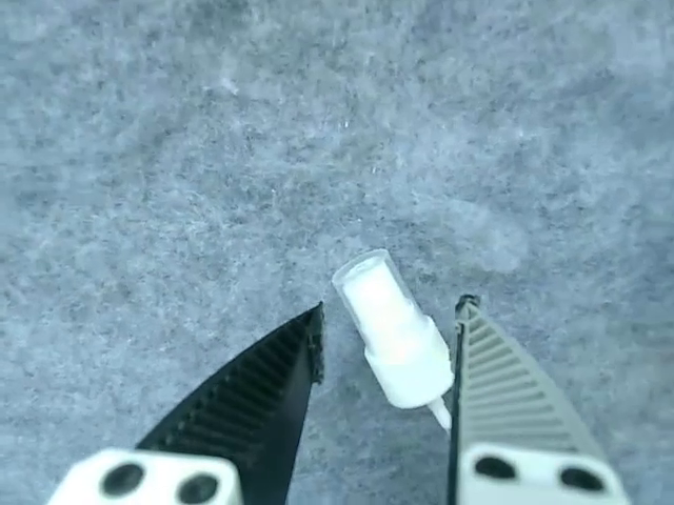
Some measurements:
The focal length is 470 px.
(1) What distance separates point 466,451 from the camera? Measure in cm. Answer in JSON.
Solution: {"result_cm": 7.7}
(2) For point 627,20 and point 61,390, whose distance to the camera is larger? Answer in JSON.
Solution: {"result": "point 61,390"}
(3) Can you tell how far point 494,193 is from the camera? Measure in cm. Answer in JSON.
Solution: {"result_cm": 13.1}
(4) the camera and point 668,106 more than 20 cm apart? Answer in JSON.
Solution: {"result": false}
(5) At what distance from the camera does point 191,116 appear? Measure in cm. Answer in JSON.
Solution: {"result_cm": 12.6}
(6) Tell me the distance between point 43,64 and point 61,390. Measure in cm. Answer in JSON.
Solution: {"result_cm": 10.3}
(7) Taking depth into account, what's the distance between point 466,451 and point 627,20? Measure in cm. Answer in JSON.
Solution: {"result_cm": 10.8}
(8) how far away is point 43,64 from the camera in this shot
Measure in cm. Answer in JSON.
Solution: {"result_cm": 12.3}
